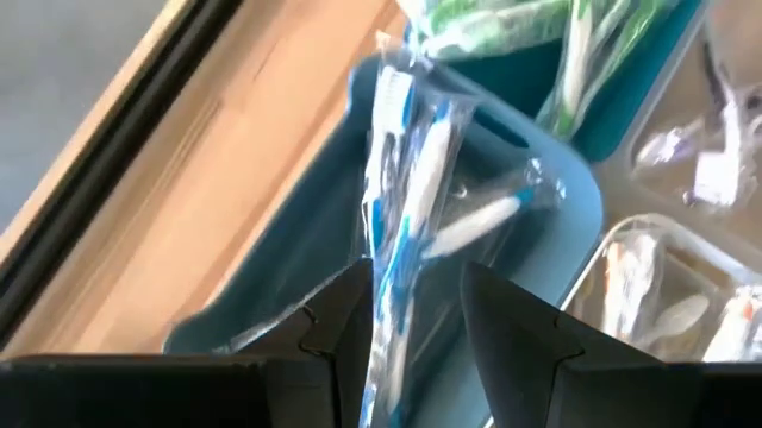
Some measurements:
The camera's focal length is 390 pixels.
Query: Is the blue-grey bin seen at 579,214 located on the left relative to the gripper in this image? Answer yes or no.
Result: No
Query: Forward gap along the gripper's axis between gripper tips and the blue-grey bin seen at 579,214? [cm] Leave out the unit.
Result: 8.6
